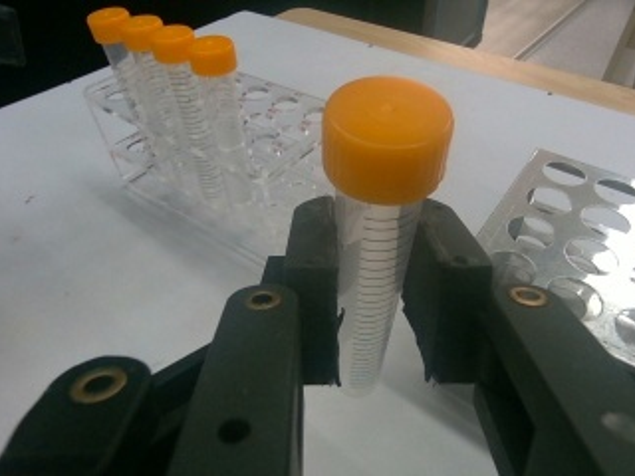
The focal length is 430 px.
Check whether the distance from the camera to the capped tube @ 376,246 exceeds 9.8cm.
No
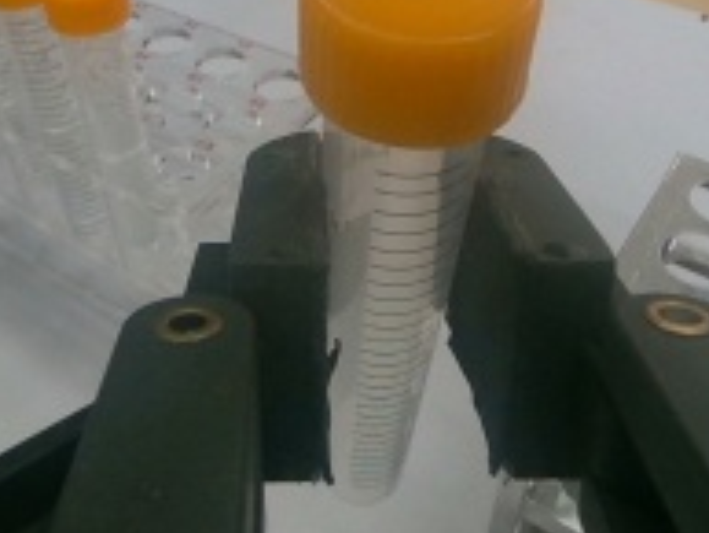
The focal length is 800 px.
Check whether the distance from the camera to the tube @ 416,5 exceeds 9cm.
No
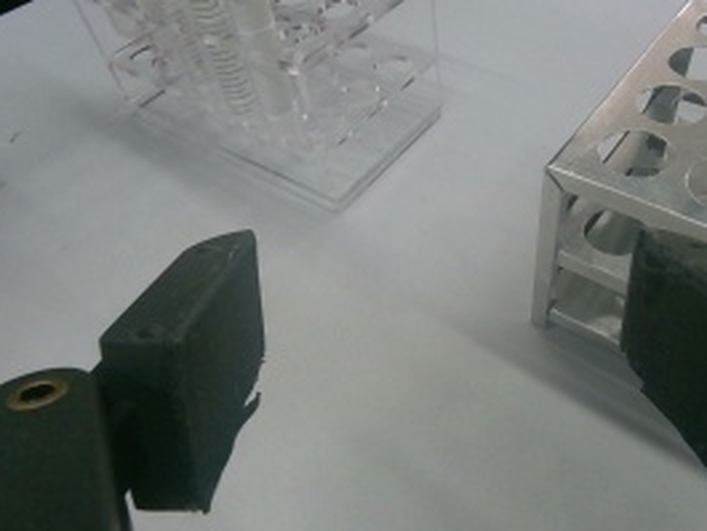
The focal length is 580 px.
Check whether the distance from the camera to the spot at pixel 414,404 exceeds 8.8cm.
Yes
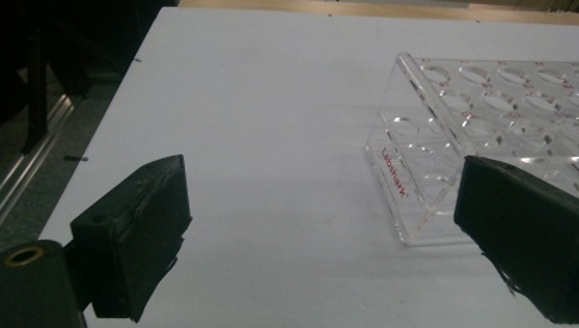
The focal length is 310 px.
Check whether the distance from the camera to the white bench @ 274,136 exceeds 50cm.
No
